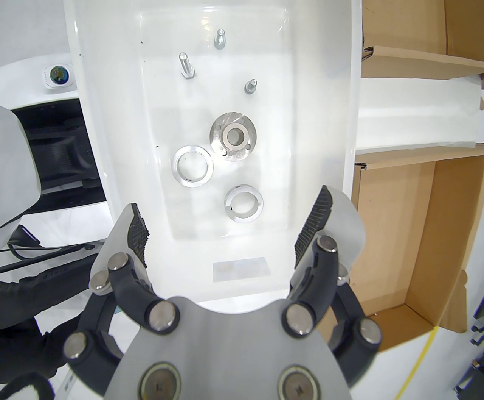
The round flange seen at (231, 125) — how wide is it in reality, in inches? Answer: 2.2 inches wide.
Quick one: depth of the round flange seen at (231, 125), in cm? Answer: The round flange seen at (231, 125) sits about 21.1 centimetres away.
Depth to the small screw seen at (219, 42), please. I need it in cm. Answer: It's about 18.4 centimetres away.
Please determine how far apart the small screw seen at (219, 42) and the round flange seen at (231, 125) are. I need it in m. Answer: Just about 0.086 metres.
